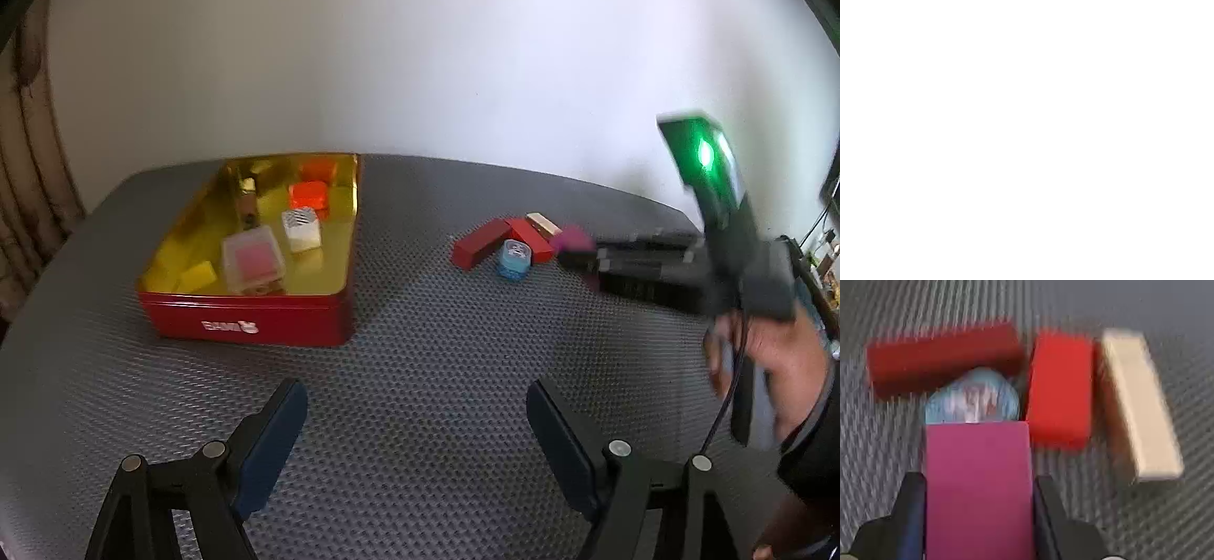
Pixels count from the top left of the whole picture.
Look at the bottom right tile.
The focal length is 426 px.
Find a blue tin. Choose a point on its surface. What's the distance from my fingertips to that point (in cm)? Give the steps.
Where the fingertips would meet: pixel (986, 486), depth ≈ 12.9 cm
Blue tin: pixel (975, 398), depth ≈ 20.8 cm
Forward = object depth - fingertip depth = 20.8 - 12.9 = 7.9 cm
Right of the fingertips ≈ -0.5 cm
Down from the fingertips ≈ -2.2 cm
Total distance = sqrt(forward^2 + right^2 + down^2) = sqrt(7.9^2 + (-0.5)^2 + (-2.2)^2) = 8.2 cm
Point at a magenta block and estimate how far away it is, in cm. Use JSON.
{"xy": [978, 531], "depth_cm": 10.6}
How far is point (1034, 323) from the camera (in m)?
0.265
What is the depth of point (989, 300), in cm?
27.6
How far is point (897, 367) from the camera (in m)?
0.218
